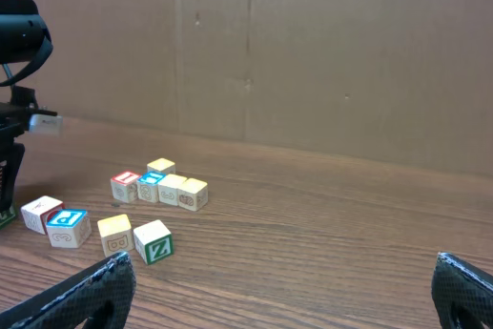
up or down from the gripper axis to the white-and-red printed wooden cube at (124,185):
down
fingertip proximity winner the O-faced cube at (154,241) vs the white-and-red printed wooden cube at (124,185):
the O-faced cube
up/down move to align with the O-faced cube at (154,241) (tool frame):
down 5.7 inches
